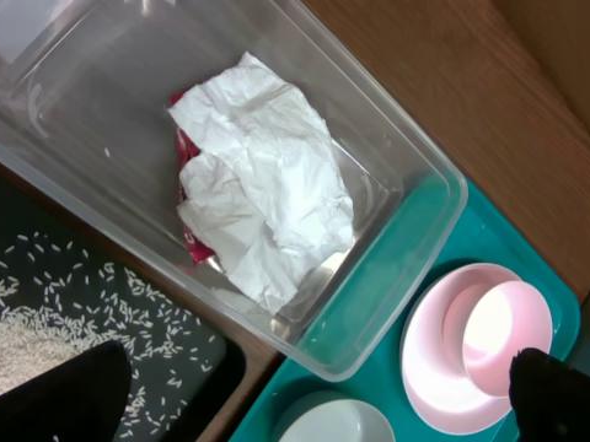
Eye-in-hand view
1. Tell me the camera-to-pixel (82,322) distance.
321 millimeters.
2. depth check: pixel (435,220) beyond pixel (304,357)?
Yes.
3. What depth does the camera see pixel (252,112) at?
305 millimeters.
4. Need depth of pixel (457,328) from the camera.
400 millimeters.
